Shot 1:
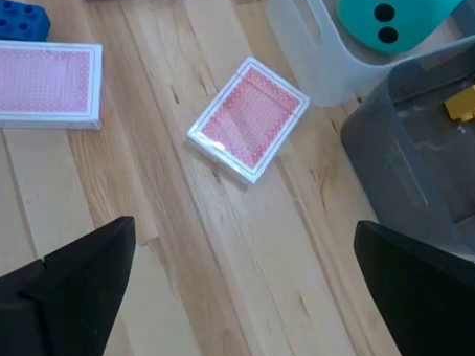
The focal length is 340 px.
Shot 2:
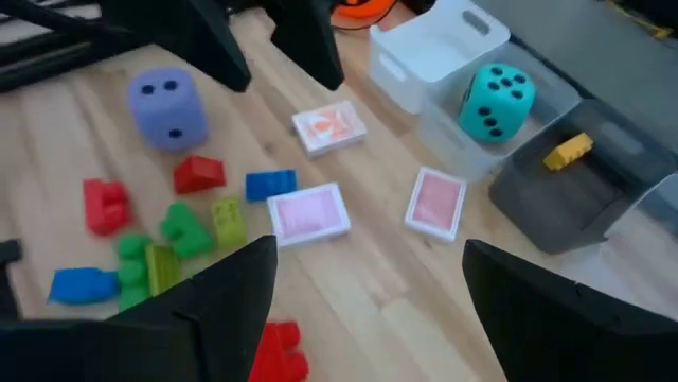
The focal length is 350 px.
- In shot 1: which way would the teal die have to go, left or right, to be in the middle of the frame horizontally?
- Left
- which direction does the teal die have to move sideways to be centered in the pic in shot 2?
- Left
